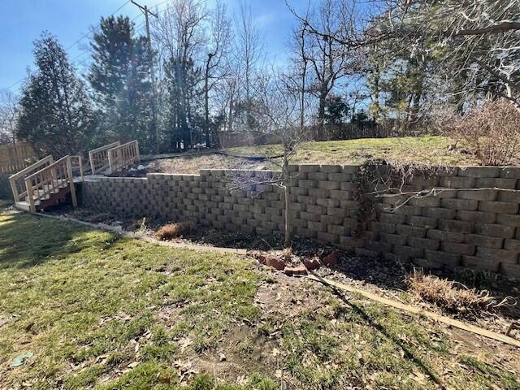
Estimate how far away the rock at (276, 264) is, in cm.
339.6
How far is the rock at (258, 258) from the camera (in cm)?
367.6
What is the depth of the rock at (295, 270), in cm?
322.3
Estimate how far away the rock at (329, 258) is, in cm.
349.2
